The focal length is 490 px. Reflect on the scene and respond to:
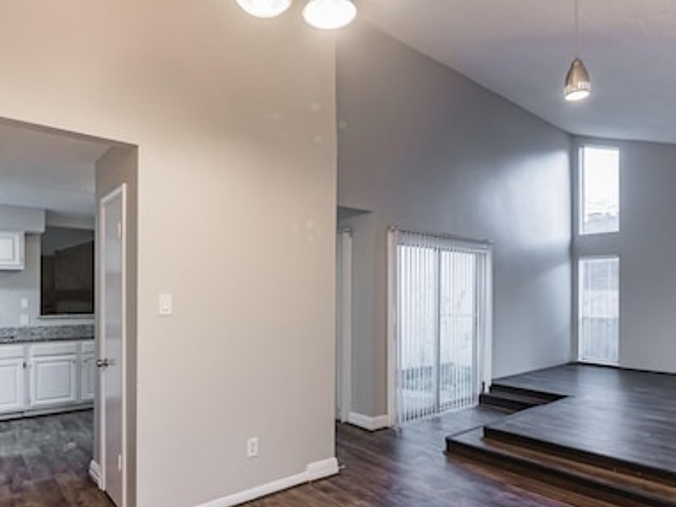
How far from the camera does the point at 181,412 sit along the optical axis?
2.86 metres

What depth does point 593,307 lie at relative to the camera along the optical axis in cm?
824

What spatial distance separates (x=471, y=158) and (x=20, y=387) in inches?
229

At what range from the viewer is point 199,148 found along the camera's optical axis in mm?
3037

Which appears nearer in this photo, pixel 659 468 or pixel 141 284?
pixel 141 284

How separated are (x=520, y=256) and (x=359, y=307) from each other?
3107 millimetres

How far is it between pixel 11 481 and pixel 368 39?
5004mm

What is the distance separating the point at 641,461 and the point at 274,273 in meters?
2.89

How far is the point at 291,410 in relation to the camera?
3.43m

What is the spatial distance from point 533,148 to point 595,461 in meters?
5.03

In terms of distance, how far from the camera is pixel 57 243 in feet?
20.1

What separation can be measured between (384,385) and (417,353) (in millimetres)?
587

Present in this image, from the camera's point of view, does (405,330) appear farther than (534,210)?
No

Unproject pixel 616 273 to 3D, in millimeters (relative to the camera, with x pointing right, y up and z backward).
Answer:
(4319, -354, -8017)

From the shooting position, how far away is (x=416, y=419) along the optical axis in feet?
17.4

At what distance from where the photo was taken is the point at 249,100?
3298 millimetres

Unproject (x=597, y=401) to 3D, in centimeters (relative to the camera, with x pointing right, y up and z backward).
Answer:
(281, -164, -547)

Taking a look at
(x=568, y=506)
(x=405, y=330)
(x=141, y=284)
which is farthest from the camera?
(x=405, y=330)

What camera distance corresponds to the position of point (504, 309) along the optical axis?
22.4ft

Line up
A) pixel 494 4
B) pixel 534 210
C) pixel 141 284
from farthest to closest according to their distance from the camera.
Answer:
pixel 534 210 → pixel 494 4 → pixel 141 284

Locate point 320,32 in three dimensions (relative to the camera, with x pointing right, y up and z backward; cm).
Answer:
(-14, 160, -379)

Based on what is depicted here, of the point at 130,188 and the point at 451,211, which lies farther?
the point at 451,211

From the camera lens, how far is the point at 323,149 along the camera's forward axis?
3720mm
